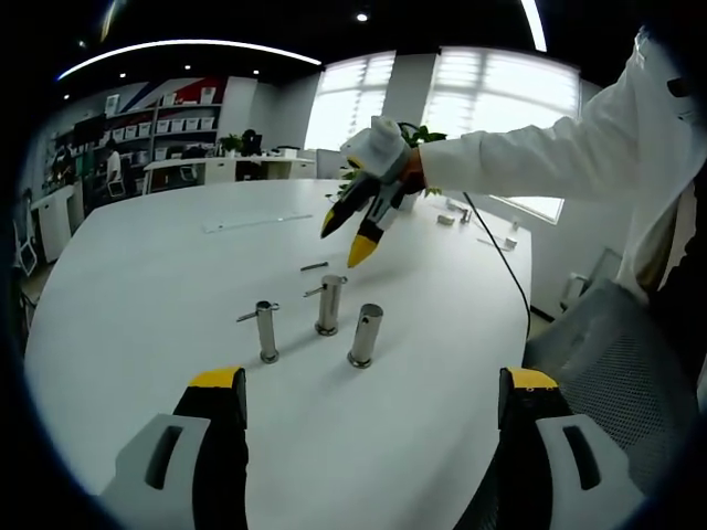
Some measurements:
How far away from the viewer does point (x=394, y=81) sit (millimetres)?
2329 mm.
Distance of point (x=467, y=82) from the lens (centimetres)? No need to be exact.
180 cm.
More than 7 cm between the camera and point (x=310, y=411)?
Yes.
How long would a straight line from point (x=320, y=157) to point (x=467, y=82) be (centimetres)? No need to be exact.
195 cm.
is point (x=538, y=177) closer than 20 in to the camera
Yes.
